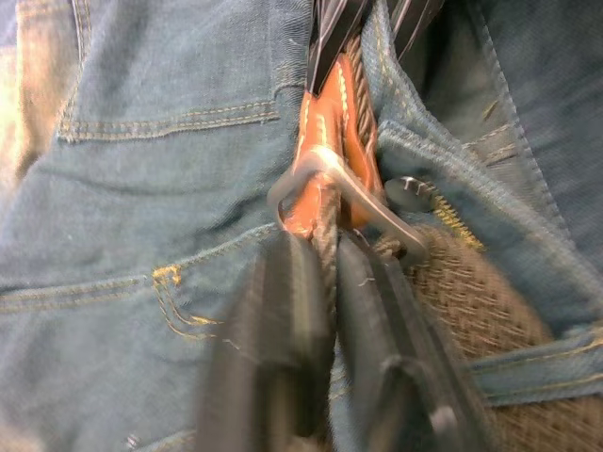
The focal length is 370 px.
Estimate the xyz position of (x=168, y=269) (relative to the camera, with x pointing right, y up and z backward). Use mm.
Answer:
(-63, -21, -179)

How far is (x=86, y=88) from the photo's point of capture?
8.75 inches

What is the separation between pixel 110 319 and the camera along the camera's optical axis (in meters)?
0.188

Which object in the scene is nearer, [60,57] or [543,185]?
[543,185]

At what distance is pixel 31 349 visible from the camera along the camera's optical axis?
194 millimetres

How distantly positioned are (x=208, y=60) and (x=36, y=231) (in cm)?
13.5

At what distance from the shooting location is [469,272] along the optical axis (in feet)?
0.337

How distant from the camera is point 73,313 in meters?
0.194

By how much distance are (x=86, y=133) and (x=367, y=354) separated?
0.214m

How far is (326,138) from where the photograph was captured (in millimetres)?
101

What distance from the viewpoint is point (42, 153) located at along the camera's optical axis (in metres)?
0.223

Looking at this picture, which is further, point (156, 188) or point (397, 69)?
point (156, 188)

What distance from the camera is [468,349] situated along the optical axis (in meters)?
0.096

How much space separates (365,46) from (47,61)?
0.750ft

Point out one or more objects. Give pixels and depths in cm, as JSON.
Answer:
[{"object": "silver buckle", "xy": [344, 189], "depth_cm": 9.6}, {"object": "braided belt", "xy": [329, 131], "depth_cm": 10.3}]

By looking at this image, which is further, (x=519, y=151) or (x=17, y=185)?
(x=17, y=185)

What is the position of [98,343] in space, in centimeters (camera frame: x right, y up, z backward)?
(-10.2, -6.0, -18.7)

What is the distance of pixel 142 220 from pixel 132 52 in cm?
10.4
